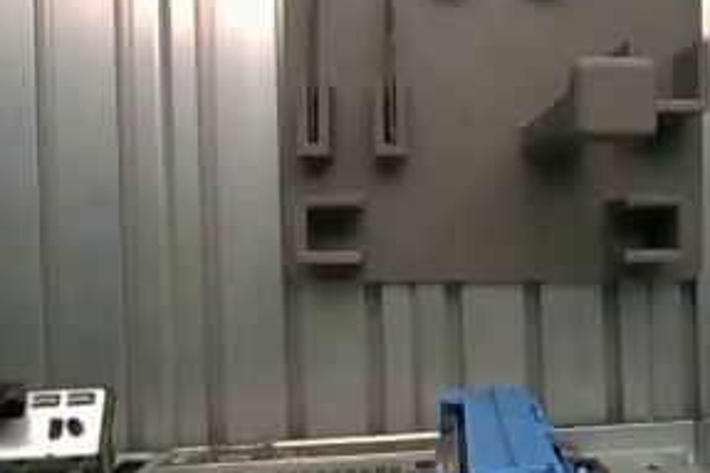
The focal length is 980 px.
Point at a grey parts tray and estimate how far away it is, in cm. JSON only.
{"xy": [498, 63], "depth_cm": 48.4}
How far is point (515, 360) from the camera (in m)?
0.490
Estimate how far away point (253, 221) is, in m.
0.487
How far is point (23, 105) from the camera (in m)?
0.484
